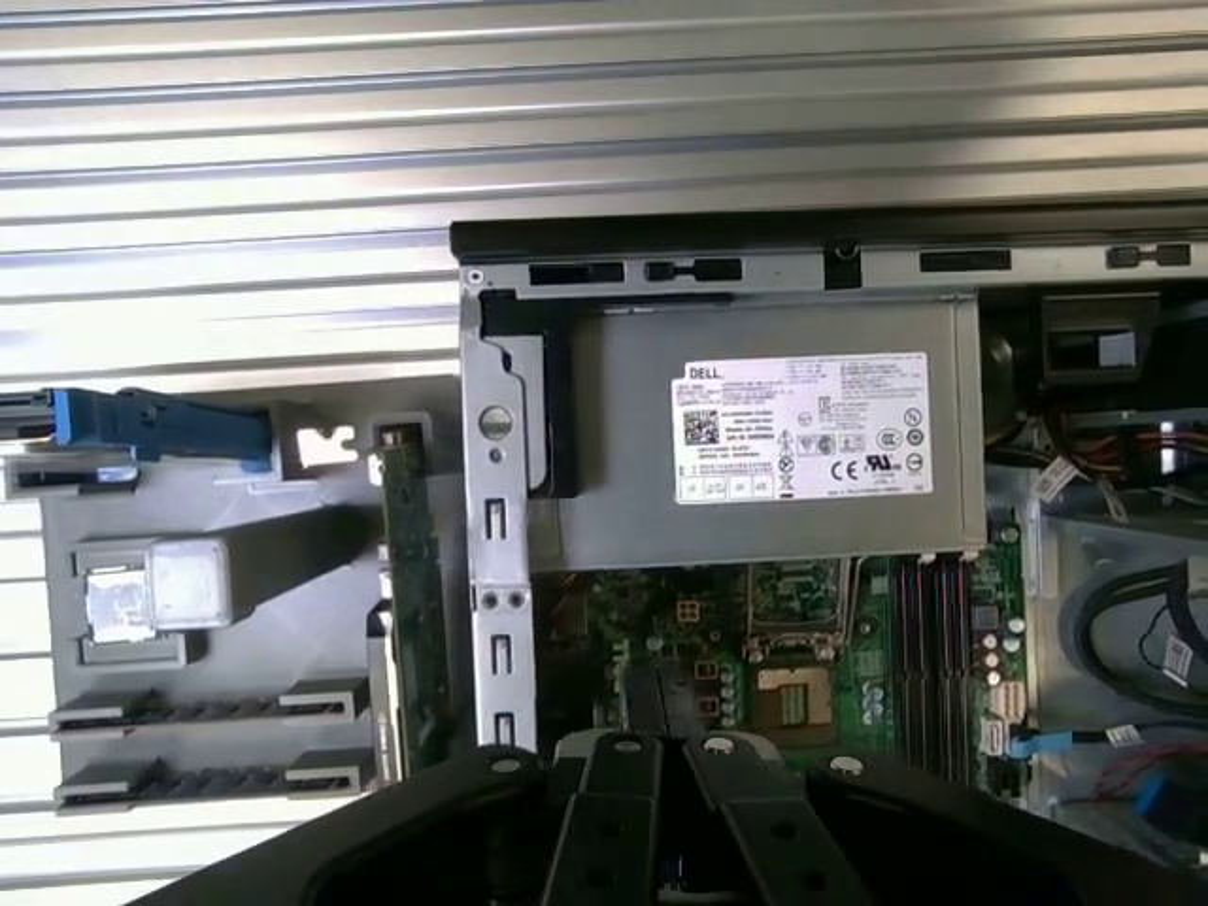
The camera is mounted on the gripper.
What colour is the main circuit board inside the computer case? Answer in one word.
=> Green
Camera-to-boxy grey power supply at x=621, y=444 range? [mm] Roughly is fine. Just the number.
=> 222
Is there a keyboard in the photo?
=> No, there isn't one.
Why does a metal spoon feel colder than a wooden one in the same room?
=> Metal conducts heat away from your hand faster than wood does.
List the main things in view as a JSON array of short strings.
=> ["open computer case", "power supply", "printed label", "green circuit board", "memory slots", "cables", "grey holder", "blue part", "black gripper", "ridged metal surface"]
I'd like the real length of the white printed label at x=803, y=429, please. [mm] Roughly is fine. Just the number.
=> 78
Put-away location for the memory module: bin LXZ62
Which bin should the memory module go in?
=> Bin LXZ62
